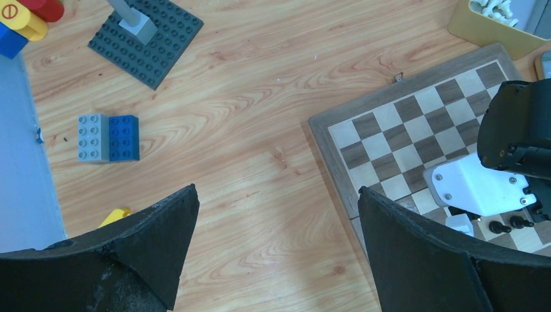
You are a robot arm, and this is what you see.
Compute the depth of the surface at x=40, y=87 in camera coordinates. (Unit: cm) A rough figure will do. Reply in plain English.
The depth at the surface at x=40, y=87 is 43 centimetres.

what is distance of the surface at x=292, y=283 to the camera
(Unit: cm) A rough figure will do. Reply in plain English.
In camera coordinates, the surface at x=292, y=283 has a depth of 37 centimetres.

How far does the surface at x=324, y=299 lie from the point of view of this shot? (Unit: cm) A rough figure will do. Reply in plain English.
The estimated depth of the surface at x=324, y=299 from the camera is 37 centimetres.

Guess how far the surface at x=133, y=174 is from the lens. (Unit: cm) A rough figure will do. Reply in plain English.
The surface at x=133, y=174 sits 40 centimetres from the camera.

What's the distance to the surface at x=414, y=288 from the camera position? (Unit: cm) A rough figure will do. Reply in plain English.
The surface at x=414, y=288 appears at a camera distance of 9 centimetres.

